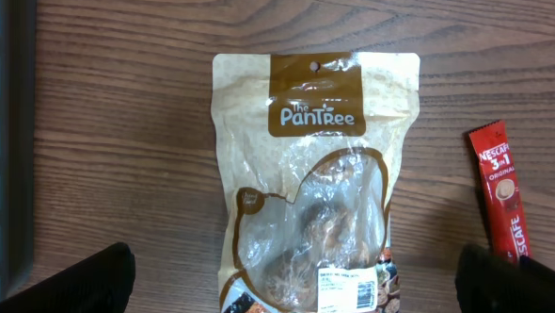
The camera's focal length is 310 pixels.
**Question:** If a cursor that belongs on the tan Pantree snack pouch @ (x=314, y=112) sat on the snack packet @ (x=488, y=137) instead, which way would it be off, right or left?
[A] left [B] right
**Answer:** B

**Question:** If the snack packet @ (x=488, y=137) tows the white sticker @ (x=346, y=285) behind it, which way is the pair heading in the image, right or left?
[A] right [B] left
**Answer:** A

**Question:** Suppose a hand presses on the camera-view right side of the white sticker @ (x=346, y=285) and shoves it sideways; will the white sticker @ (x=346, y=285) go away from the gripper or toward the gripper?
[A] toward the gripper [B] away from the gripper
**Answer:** A

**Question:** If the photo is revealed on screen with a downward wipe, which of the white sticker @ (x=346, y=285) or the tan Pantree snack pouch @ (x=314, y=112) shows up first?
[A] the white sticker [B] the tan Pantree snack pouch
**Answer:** B

